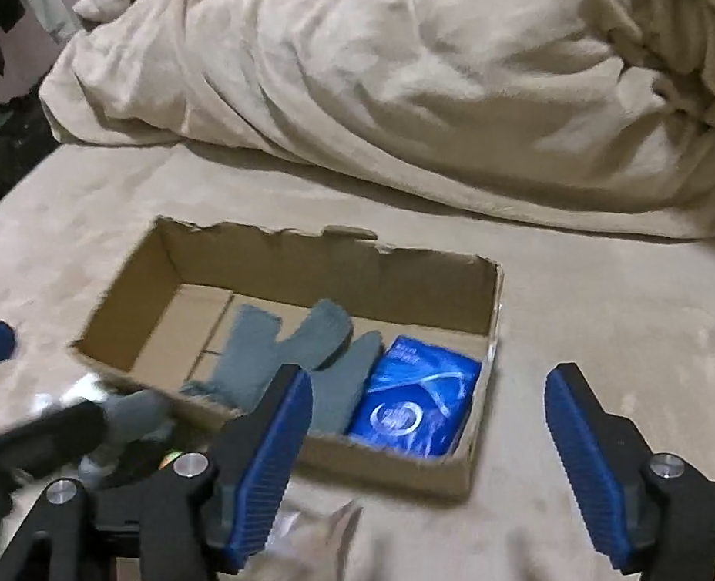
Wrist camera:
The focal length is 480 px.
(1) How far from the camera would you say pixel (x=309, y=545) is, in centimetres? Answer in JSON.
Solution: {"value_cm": 23.6}
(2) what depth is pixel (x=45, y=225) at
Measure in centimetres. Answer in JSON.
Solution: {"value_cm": 48.7}
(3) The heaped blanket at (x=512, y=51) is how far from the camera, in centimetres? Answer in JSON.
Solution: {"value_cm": 29.5}
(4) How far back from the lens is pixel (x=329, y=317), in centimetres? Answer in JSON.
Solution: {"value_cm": 31.0}
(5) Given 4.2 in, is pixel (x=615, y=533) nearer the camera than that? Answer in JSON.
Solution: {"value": true}
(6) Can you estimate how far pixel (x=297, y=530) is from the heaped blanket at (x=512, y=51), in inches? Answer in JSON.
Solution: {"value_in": 13.5}
